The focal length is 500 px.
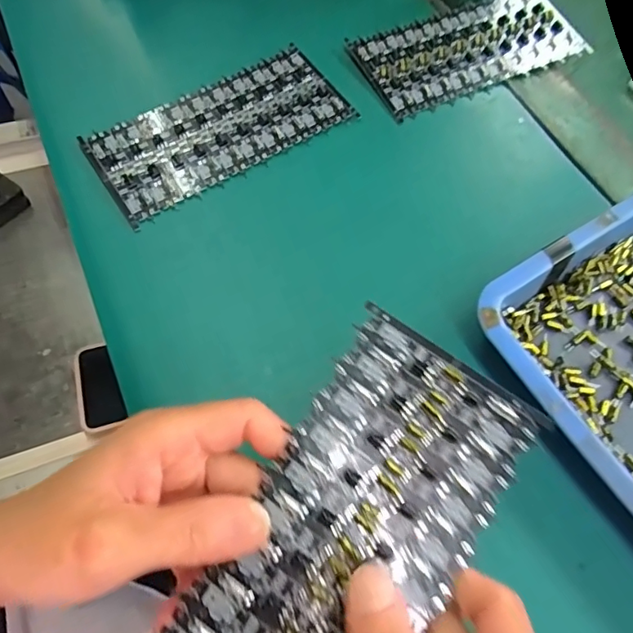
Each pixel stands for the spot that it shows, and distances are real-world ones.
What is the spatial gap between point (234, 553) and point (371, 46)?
1.116 ft

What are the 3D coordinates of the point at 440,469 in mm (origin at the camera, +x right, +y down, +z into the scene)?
(45, 55, 185)

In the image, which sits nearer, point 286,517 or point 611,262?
point 286,517

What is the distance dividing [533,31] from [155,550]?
1.364 ft

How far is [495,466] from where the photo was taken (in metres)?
0.187

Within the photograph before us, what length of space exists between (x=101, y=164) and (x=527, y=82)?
29.7cm

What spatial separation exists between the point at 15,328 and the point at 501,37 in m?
0.484

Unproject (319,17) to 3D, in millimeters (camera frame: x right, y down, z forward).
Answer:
(3, -288, 479)

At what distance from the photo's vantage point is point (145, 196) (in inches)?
11.81

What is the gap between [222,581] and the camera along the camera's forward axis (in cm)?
16.9

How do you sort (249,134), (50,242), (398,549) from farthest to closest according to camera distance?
1. (50,242)
2. (249,134)
3. (398,549)

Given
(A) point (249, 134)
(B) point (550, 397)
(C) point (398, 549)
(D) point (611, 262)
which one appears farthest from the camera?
(A) point (249, 134)

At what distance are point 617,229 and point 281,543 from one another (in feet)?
0.788

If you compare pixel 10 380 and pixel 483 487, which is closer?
pixel 483 487

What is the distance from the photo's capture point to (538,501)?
9.13 inches

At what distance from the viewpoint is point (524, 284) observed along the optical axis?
0.834ft

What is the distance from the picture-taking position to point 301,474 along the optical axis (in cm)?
18.0

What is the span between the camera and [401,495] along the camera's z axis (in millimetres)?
180

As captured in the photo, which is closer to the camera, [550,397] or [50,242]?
[550,397]

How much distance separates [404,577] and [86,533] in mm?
104

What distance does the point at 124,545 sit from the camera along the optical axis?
0.153 m

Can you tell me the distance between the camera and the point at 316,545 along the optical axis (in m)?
0.175

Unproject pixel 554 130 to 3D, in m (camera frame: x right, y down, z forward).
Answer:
(0.161, -0.126, 0.339)
